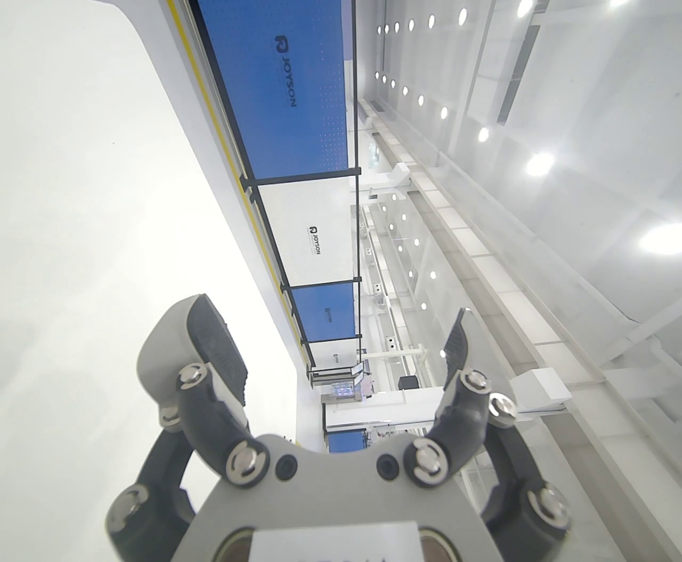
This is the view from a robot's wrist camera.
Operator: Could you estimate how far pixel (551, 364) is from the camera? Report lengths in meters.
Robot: around 2.872 m
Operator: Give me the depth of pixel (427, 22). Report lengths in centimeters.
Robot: around 450.0 cm
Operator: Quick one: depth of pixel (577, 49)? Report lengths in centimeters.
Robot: around 228.5 cm
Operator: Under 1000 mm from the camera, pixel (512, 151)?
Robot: no
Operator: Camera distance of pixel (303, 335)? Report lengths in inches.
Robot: around 149.1 in
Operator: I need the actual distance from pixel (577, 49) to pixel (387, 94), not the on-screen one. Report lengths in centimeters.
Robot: around 536.2 cm
